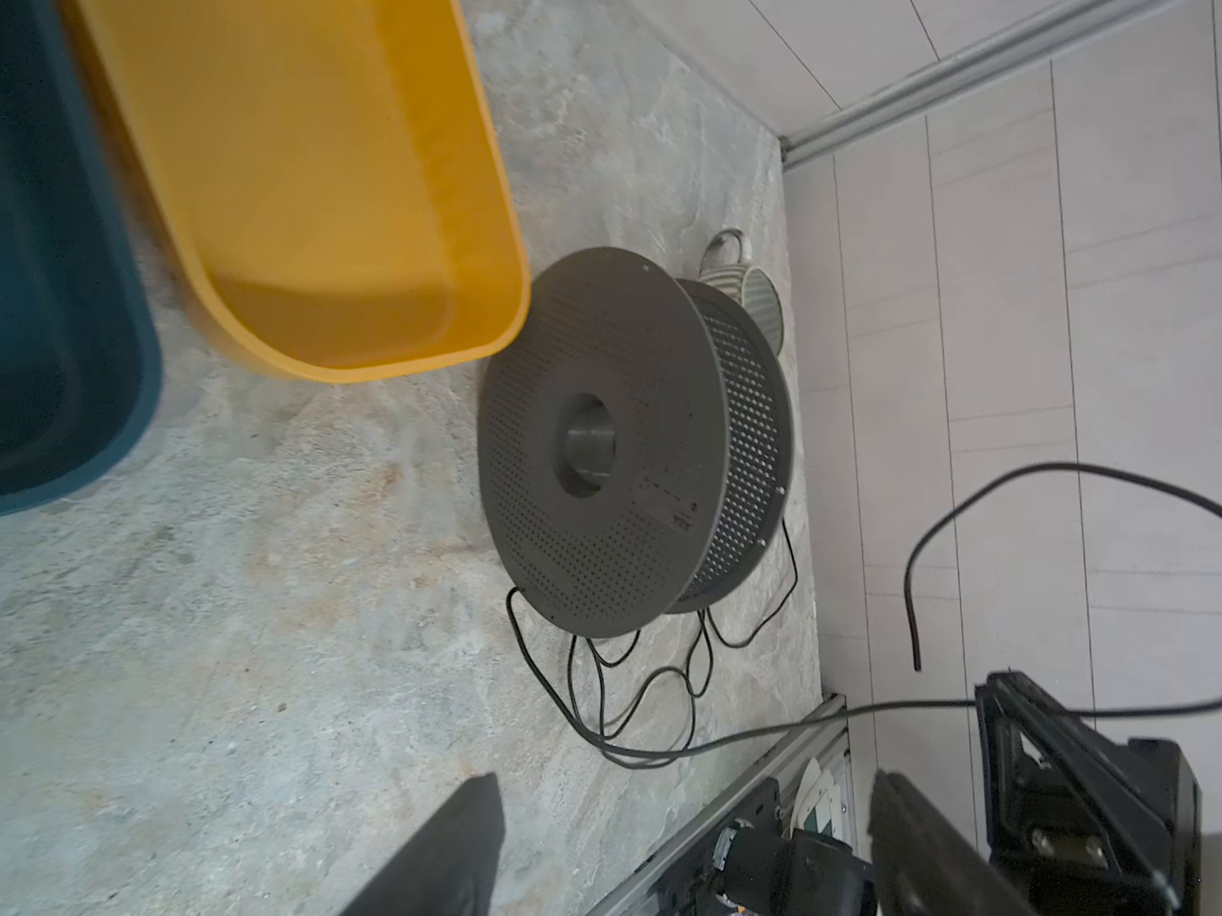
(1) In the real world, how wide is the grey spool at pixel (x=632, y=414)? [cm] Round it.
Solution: 21 cm.
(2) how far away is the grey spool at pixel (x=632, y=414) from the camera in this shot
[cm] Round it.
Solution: 29 cm.
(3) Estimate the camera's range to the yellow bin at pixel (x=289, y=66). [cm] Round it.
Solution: 30 cm.
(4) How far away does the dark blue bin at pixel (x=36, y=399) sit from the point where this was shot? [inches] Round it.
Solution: 9 in.
